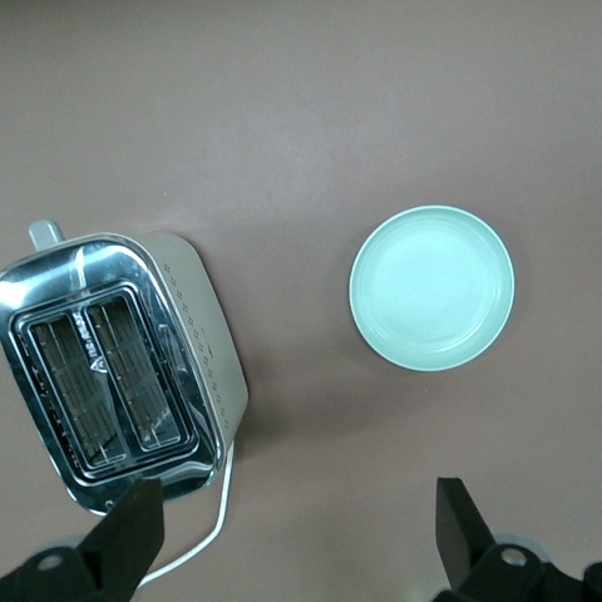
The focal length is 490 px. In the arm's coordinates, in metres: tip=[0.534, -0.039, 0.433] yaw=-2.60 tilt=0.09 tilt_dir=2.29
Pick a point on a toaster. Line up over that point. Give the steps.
Toaster: at (110, 325)
Going straight down, the gripper lands at: (317, 293)
Gap right in the image ≈ -0.182 m
Gap up in the image ≈ 0.001 m
Image right, in the arm's axes = (cos(yaw), sin(yaw)) = (cos(-2.60), sin(-2.60)) = (-0.857, -0.516)
Image up, in the arm's axes = (-sin(yaw), cos(yaw)) = (0.516, -0.857)
Move = gap right × image right + gap up × image up = -0.182 × (-0.857, -0.516) + 0.001 × (0.516, -0.857) = (0.156, 0.093) m
Goal = tip + move = (0.534, -0.039) + (0.156, 0.093) = (0.690, 0.054) m
Distance to move = √(0.156² + 0.093²) = 0.182 m
Lined up to begin with (within 0.02 m)? 0.182 ≥ 0.02, so no
